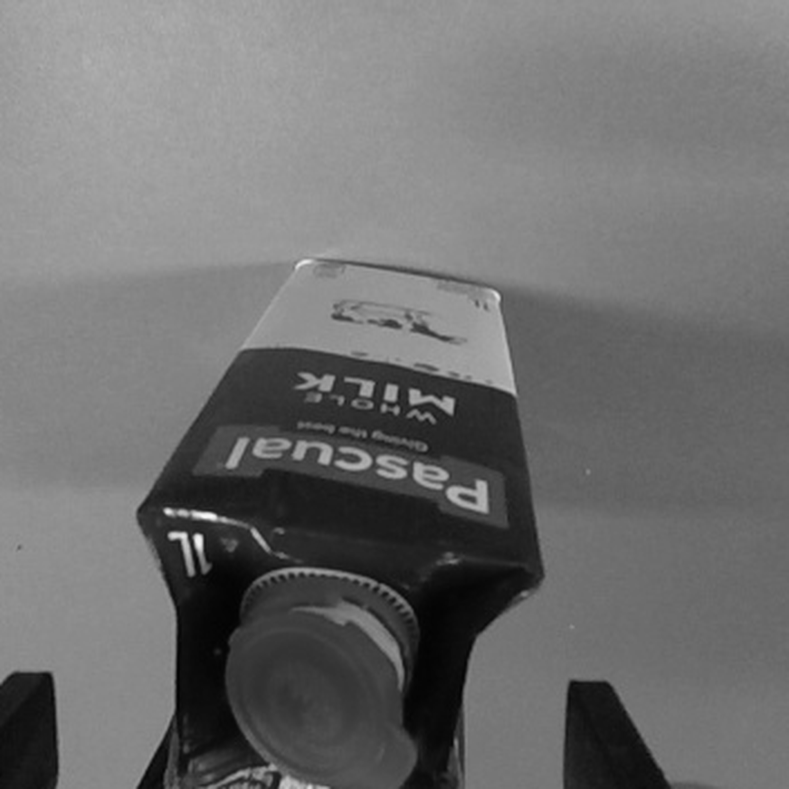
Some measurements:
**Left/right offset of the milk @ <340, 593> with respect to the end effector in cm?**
Right 0.6 cm

